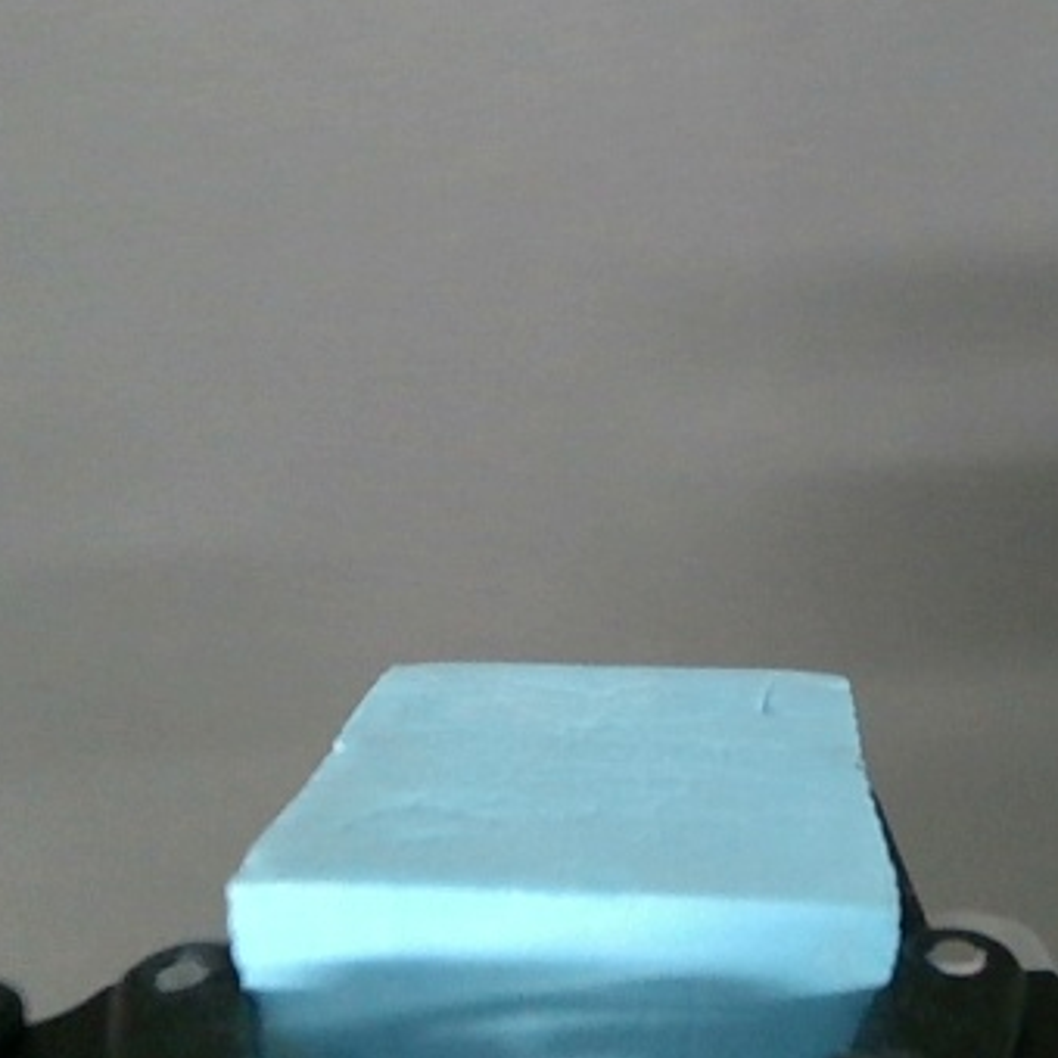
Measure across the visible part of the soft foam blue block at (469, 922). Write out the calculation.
Real size ≈ 6.1 cm
Opposite edges: (231, 922), (897, 922)
Size in the image = 897 − 231 = 666 px
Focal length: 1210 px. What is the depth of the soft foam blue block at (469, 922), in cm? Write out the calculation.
Depth = focal length × real size / size in the image = 1210 × 6.1 / 666 = 11.1 cm
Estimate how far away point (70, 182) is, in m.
0.37
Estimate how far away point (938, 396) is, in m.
0.38
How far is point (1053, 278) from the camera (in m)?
0.36
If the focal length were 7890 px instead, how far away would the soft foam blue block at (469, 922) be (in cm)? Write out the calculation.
Depth = focal length × real size / size in the image = 7890 × 6.1 / 666 = 72.3 cm
